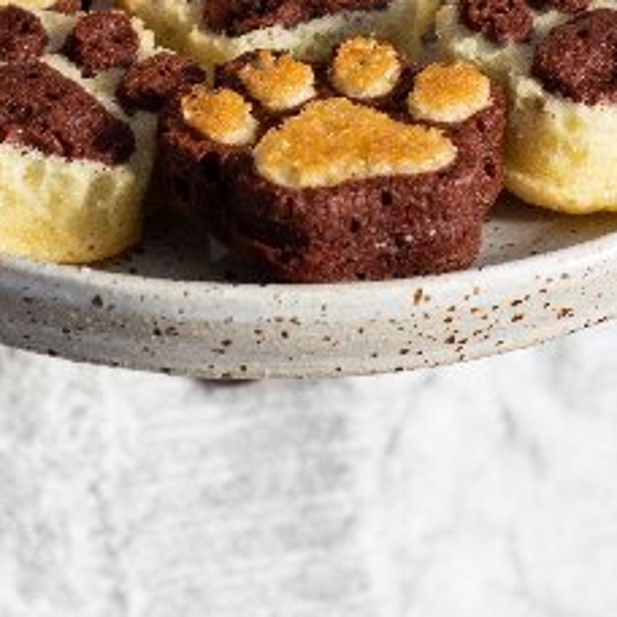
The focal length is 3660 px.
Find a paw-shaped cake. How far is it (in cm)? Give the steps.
Pixel: (336, 163)
Edges: (158, 163), (499, 163)
Size in the image = 499 - 158 = 341 px
True size: about 5.0 cm
Depth = focal length * true size / size in the image = 3660 * 5.0 / 341 = 53.7 cm
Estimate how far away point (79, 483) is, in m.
0.666
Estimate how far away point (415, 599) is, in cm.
69.8
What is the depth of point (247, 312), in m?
0.501
